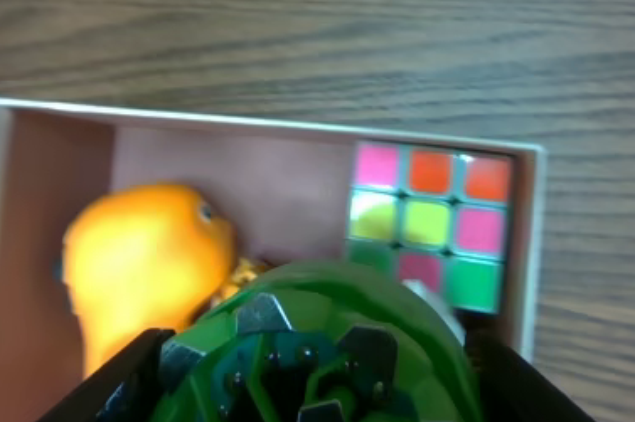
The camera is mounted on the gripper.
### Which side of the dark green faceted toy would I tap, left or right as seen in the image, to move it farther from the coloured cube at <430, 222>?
right

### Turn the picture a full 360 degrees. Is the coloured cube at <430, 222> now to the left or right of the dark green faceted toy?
right

